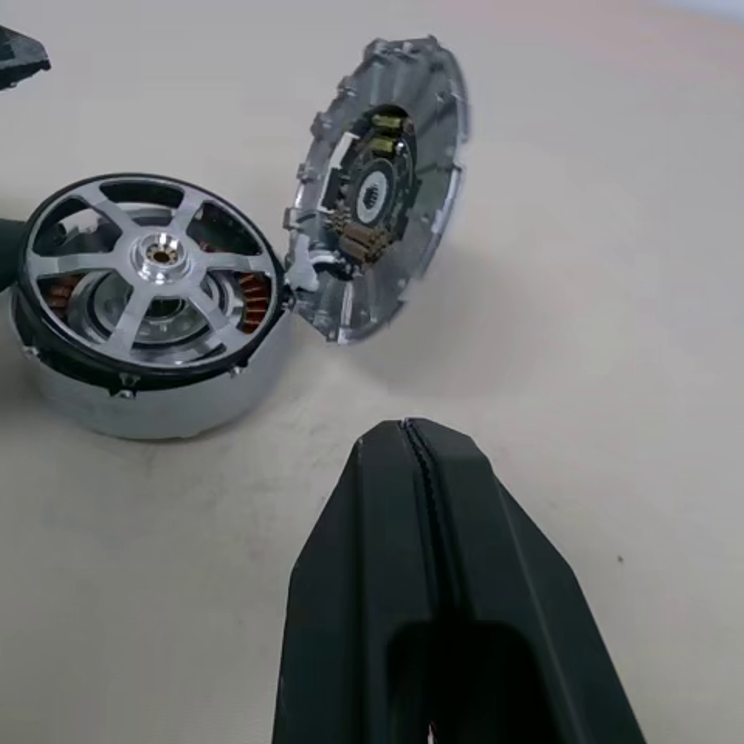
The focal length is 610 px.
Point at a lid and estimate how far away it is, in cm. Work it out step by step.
Location: (380, 171)
Edge pixels: (327, 338), (423, 40)
Size in the image = sqrt((423 - 327)**2 + (338 - 40)**2) = 313 px
True size ~ 9.0 cm
Distance = focal length * true size / size in the image = 610 * 9.0 / 313 = 17.5 cm
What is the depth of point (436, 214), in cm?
15.8
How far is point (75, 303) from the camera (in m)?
0.188
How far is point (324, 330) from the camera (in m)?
0.195
